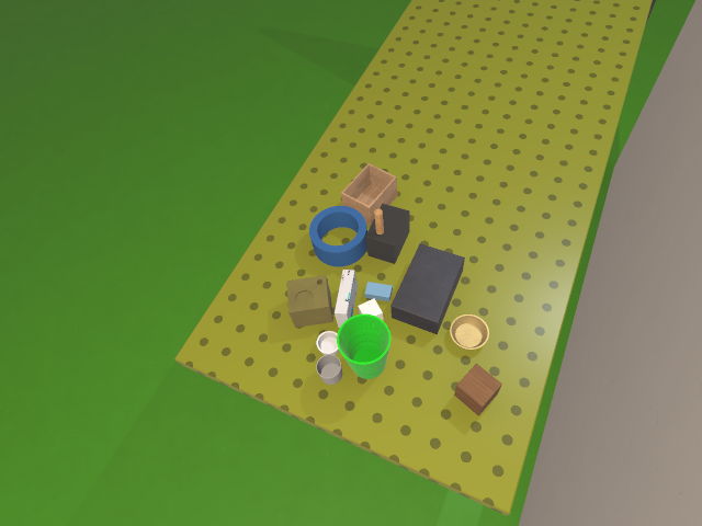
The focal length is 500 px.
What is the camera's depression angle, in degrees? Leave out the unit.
57
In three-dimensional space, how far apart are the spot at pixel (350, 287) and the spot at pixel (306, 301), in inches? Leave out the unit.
3.0
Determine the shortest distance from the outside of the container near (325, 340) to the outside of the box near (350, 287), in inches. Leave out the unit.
0.7
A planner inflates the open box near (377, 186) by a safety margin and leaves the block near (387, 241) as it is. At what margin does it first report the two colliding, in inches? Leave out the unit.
0.6
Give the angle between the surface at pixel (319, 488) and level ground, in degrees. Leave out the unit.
0
